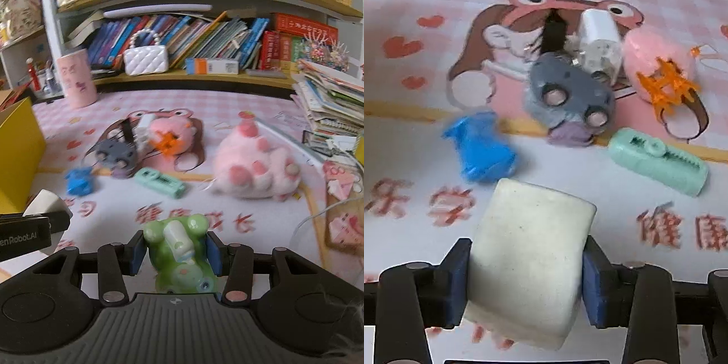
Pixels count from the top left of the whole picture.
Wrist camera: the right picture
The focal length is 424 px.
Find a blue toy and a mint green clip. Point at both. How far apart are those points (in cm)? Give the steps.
Blue toy: pixel (480, 151), depth ~ 24.7 cm
Mint green clip: pixel (658, 162), depth ~ 27.0 cm
Difference in the image plane ~ 11.4 cm
Depth difference = 27.0 - 24.7 = 2.3 cm
Straight-line distance = sqrt(difference in the image plane**2 + depth difference**2) = sqrt(11.4**2 + 2.3**2) = 11.6 cm
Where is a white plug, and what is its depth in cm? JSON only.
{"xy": [599, 43], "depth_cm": 31.3}
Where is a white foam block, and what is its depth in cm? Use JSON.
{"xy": [528, 264], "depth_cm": 13.4}
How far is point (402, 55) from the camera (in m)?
0.340
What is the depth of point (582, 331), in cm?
20.2
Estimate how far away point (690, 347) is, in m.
0.196
